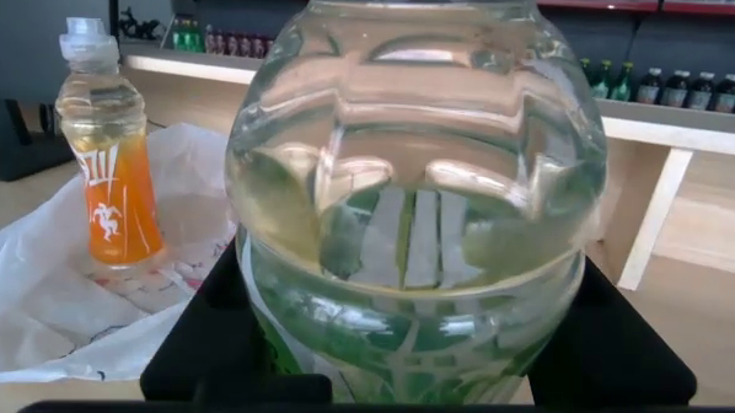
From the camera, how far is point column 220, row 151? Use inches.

The camera is 19.1 in from point column 220, row 151.

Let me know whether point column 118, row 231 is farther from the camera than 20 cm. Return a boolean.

True

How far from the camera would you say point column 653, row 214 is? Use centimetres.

Depth: 40.3 cm.

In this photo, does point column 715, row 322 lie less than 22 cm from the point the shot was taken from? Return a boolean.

False

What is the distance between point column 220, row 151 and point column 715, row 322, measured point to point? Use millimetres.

Roughly 561 mm in a straight line.

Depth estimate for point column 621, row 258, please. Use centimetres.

I'd estimate 44.2 cm.

